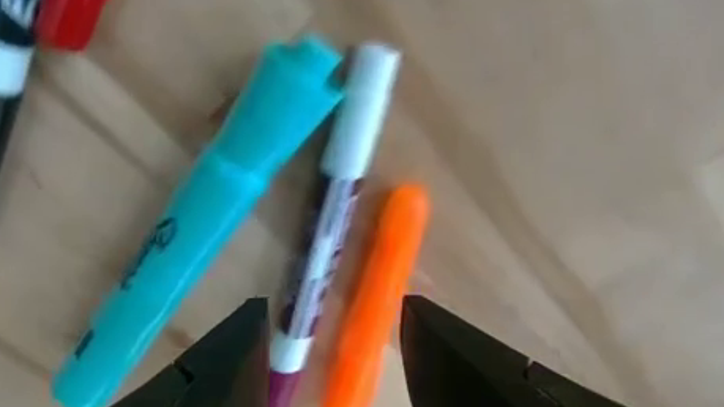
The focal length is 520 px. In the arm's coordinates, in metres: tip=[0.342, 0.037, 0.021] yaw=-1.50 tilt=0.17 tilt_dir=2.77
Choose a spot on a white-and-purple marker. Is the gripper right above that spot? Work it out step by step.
White-and-purple marker: pixel (322, 237)
Where the gripper would land: (339, 252)
Offset right in the picture ≈ -0.005 m
Offset up in the picture ≈ 0.005 m
Picture right, in the arm's axes = (cos(yaw), sin(yaw)) = (cos(-1.50), sin(-1.50)) = (0.071, -0.997)
Picture up, in the arm's axes = (-sin(yaw), cos(yaw)) = (0.997, 0.071)
Move = offset right × picture right + offset up × picture up = -0.005 × (0.071, -0.997) + 0.005 × (0.997, 0.071) = (0.005, 0.005) m
Goal = tip + move = (0.342, 0.037) + (0.005, 0.005) = (0.347, 0.042) m
Length of the move = √(0.005² + 0.005²) = 0.007 m
Lined up (within 0.02 m)? 0.007 < 0.02, so yes
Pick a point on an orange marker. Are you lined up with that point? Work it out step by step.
Orange marker: pixel (376, 308)
Where the gripper would land: (339, 252)
Offset right in the picture ≈ 0.011 m
Offset up in the picture ≈ -0.018 m
Picture right, in the arm's axes = (cos(yaw), sin(yaw)) = (cos(-1.50), sin(-1.50)) = (0.071, -0.997)
Picture up, in the arm's axes = (-sin(yaw), cos(yaw)) = (0.997, 0.071)
Move = offset right × picture right + offset up × picture up = 0.011 × (0.071, -0.997) + (-0.018) × (0.997, 0.071) = (-0.017, -0.012) m
Goal = tip + move = (0.342, 0.037) + (-0.017, -0.012) = (0.325, 0.025) m
Length of the move = √((-0.017)² + (-0.012)²) = 0.021 m
Lined up (within 0.02 m)? 0.021 ≥ 0.02, so no
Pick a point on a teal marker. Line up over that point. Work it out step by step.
Teal marker: pixel (196, 237)
Where the gripper would land: (339, 252)
Offset right in the picture ≈ -0.034 m
Offset up in the picture ≈ 0.009 m
Picture right, in the arm's axes = (cos(yaw), sin(yaw)) = (cos(-1.50), sin(-1.50)) = (0.071, -0.997)
Picture up, in the arm's axes = (-sin(yaw), cos(yaw)) = (0.997, 0.071)
Move = offset right × picture right + offset up × picture up = -0.034 × (0.071, -0.997) + 0.009 × (0.997, 0.071) = (0.007, 0.035) m
Goal = tip + move = (0.342, 0.037) + (0.007, 0.035) = (0.349, 0.072) m
Length of the move = √(0.007² + 0.035²) = 0.036 m
Lined up to begin with (within 0.02 m)? 0.036 ≥ 0.02, so no
